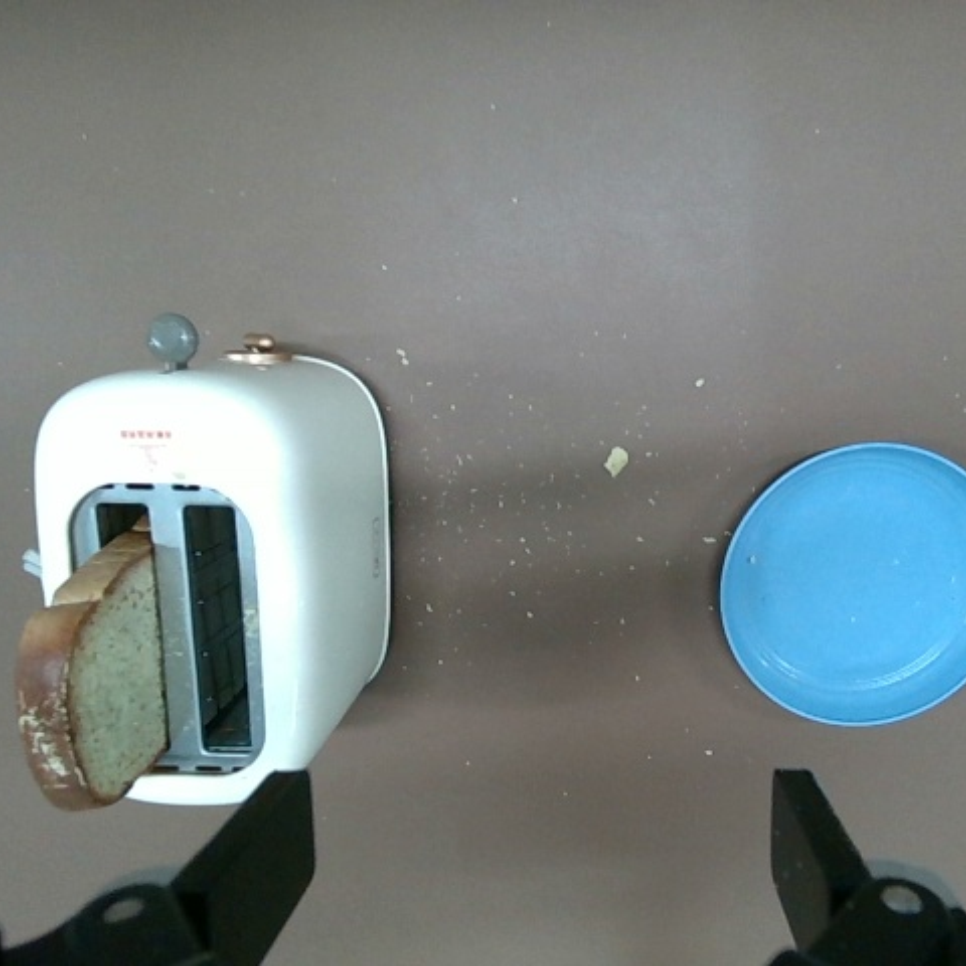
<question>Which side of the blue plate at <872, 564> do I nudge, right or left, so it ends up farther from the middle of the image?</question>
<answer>Left</answer>
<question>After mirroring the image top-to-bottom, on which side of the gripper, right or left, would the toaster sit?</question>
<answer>Left</answer>
